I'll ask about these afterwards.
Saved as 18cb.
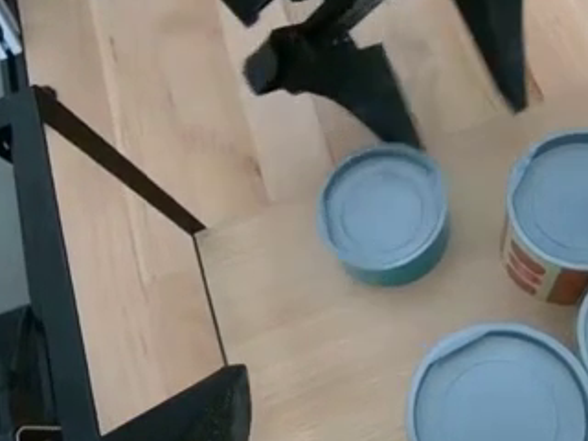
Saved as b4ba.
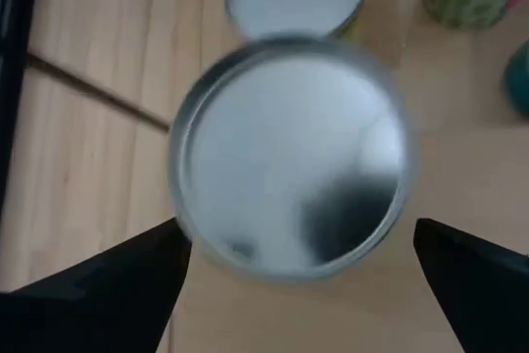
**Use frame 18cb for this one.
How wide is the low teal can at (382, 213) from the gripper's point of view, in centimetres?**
A grasp on the low teal can at (382, 213) requires a jaw opening of about 6.4 centimetres.

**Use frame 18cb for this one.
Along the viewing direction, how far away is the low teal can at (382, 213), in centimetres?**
The range from the camera to the low teal can at (382, 213) is 29.5 centimetres.

